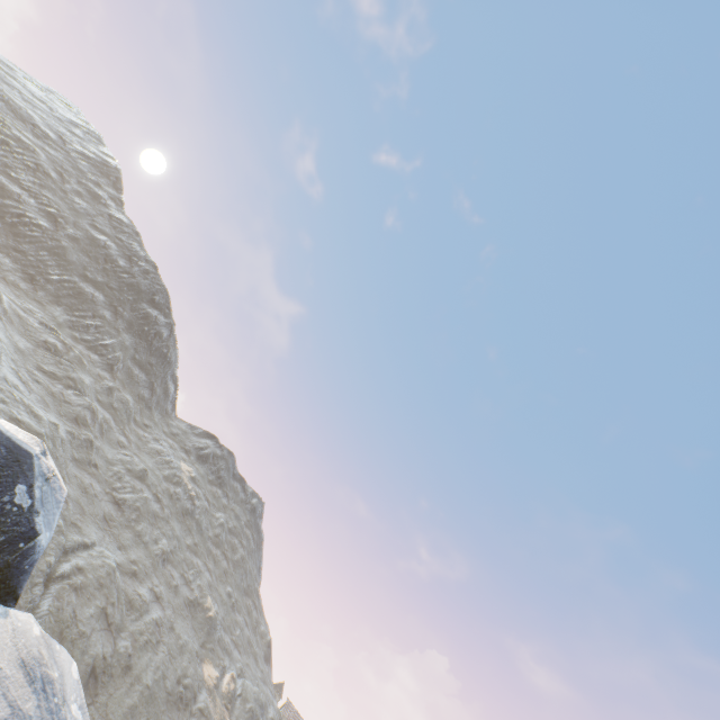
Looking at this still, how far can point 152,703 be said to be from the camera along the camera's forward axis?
101 ft

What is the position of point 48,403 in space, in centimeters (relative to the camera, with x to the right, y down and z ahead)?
(-3567, 497, 4128)

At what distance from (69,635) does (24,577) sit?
62.7 ft

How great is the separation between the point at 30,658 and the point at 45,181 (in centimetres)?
8625

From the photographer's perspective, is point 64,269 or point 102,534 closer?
point 102,534

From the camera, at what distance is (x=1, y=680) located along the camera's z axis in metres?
8.99

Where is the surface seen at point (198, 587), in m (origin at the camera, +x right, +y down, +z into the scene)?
(-25.28, 35.67, 56.38)

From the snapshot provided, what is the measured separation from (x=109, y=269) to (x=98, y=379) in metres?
28.6

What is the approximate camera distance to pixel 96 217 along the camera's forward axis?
7819 centimetres

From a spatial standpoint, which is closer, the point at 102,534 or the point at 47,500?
the point at 47,500

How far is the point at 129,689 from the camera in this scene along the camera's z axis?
95.0ft

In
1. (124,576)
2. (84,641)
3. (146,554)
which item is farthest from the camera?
(146,554)

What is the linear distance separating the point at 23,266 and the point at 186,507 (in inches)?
1930

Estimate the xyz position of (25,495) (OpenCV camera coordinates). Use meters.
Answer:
(-12.19, 4.94, 13.12)

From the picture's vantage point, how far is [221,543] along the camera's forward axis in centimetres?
7969

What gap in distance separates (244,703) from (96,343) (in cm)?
6214

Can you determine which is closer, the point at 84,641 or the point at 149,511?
the point at 84,641

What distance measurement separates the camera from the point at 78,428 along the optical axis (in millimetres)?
45000

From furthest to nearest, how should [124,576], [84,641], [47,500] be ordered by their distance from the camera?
[124,576] > [84,641] > [47,500]

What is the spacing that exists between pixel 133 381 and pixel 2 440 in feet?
228

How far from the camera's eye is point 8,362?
3709cm

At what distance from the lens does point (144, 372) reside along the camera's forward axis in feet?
260

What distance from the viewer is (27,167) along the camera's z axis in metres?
64.2
